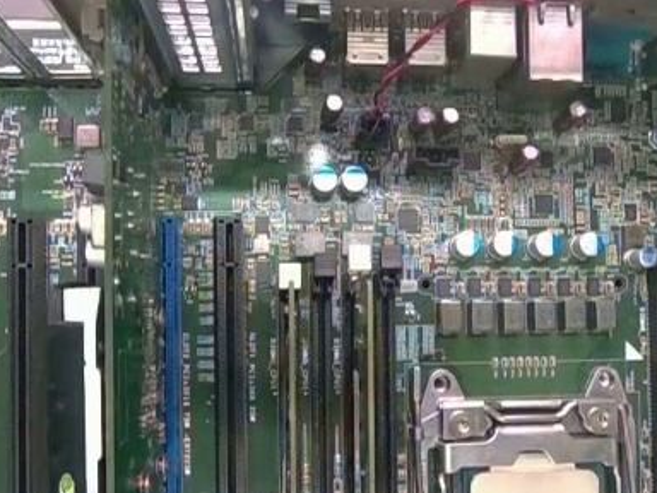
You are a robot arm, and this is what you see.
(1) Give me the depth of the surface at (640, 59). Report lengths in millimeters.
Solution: 234 mm.
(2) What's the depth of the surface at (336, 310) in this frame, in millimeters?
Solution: 214 mm.
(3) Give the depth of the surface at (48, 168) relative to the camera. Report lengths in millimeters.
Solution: 217 mm.
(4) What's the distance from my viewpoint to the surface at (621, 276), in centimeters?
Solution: 22.6 cm.
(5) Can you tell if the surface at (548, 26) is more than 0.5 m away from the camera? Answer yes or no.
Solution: No.
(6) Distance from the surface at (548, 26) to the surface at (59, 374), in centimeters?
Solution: 16.4 cm.
